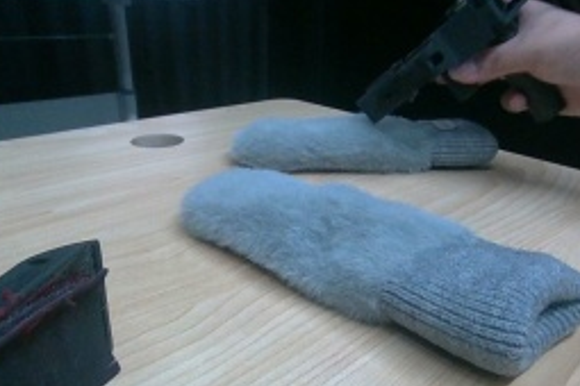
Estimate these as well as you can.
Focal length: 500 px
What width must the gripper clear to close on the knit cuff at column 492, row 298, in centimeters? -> Probably around 7 centimeters.
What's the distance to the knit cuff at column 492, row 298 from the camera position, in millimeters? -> That's 187 millimeters.
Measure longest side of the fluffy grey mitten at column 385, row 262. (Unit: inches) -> It measures roughly 8 inches.
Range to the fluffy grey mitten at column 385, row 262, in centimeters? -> 22 centimeters.
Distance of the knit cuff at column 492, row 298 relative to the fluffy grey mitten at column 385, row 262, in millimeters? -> roughly 52 millimeters
